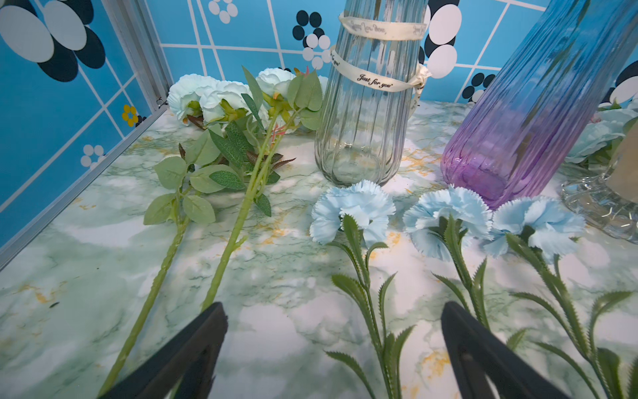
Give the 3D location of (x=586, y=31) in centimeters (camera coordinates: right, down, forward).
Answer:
(19.7, -11.2, 17.0)

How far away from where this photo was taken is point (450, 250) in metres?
0.184

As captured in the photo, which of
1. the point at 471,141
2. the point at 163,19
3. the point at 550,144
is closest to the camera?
the point at 550,144

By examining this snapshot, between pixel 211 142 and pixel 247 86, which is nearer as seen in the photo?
pixel 211 142

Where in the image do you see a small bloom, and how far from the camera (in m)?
[356, 207], 0.178 m

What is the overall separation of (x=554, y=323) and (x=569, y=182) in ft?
0.776

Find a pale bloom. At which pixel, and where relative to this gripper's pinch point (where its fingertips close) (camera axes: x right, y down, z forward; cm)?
[207,96], offset (-14.8, -15.3, 17.3)

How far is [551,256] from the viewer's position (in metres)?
0.196

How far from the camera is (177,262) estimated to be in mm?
181

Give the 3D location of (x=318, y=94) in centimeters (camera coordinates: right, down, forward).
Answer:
(-1.4, -10.9, 28.0)

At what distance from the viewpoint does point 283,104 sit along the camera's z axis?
276 mm

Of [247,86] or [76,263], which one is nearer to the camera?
[76,263]

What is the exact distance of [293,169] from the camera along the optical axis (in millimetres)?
278

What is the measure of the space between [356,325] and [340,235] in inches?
2.92

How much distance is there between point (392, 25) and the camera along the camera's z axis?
16.6cm

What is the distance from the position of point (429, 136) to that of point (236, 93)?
11.68 inches

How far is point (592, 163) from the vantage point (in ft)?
1.109

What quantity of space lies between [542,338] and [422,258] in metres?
0.096

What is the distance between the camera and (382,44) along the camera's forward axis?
0.174 metres
